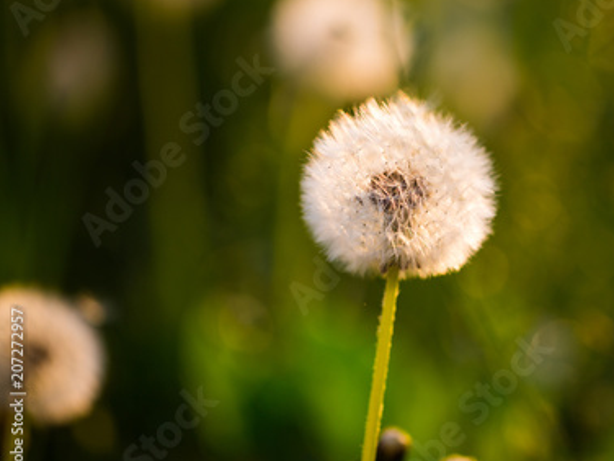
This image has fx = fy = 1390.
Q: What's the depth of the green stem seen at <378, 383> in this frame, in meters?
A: 0.276m
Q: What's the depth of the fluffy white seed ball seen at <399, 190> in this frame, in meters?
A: 0.302m
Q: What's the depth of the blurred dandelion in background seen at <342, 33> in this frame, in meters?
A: 0.502m
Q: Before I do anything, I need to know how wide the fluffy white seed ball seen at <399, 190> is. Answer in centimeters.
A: 4.2cm
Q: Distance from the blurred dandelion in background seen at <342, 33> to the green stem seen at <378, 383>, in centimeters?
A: 24.8cm
